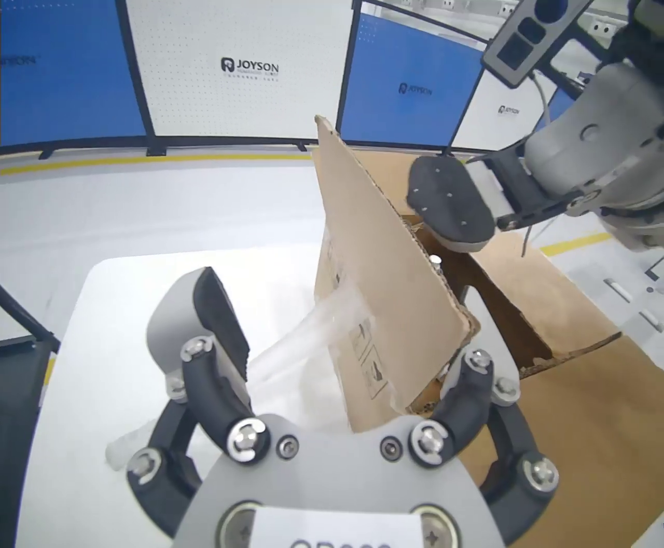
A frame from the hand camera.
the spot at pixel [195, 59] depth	5.0 ft
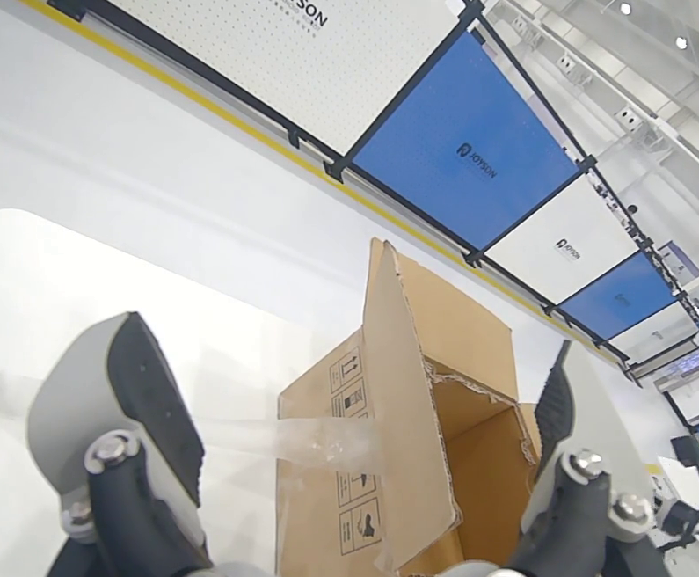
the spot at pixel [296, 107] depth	7.6 ft
